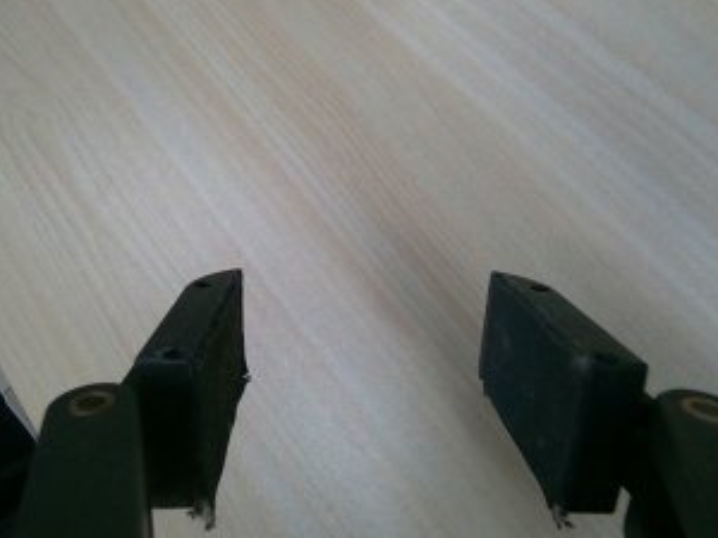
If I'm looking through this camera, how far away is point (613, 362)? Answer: approx. 7.2 centimetres
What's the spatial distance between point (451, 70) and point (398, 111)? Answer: approx. 1.9 centimetres
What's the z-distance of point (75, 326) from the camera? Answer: approx. 18.1 centimetres
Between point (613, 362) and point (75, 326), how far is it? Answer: approx. 17.6 centimetres
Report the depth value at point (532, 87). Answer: approx. 15.3 centimetres
